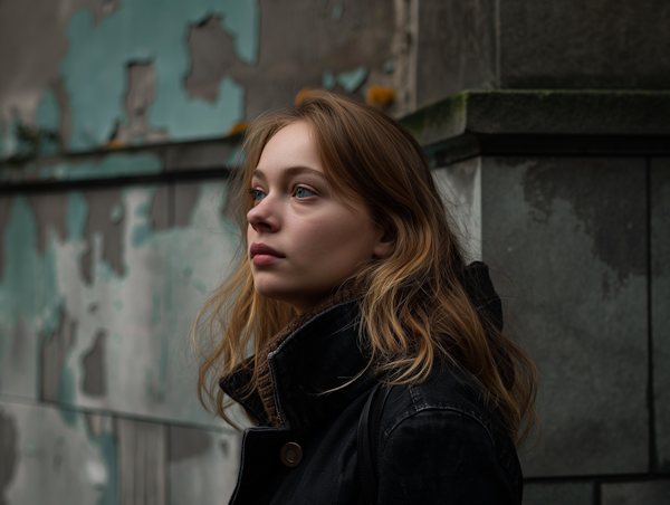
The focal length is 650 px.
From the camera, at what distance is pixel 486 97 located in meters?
2.22

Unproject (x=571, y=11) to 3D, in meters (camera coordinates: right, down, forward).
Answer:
(0.86, -0.87, 2.35)

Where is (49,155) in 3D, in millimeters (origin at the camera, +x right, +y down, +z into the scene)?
(-1714, -580, 3893)

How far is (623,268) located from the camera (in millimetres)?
2311

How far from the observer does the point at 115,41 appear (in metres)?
3.80

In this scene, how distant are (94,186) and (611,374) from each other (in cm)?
292

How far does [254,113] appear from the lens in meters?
3.38

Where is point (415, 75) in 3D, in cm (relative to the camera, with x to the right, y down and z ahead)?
(36, -80, 292)

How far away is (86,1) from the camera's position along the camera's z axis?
3.92 meters

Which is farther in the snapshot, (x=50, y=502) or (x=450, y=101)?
(x=50, y=502)

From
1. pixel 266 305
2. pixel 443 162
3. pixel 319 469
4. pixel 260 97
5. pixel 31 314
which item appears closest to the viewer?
pixel 319 469

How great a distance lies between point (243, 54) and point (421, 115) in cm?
130

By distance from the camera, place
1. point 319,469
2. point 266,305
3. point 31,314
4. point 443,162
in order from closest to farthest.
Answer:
1. point 319,469
2. point 266,305
3. point 443,162
4. point 31,314

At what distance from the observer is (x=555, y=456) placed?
2270mm

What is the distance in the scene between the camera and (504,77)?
2320 mm

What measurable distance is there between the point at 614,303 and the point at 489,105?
0.83 metres

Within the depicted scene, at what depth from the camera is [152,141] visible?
12.0ft

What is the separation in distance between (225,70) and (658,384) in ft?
8.31

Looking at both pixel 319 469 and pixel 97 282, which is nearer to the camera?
pixel 319 469

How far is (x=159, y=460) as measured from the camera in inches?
137

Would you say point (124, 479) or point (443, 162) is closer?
point (443, 162)

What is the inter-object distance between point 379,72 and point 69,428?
270 centimetres

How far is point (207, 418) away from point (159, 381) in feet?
1.24
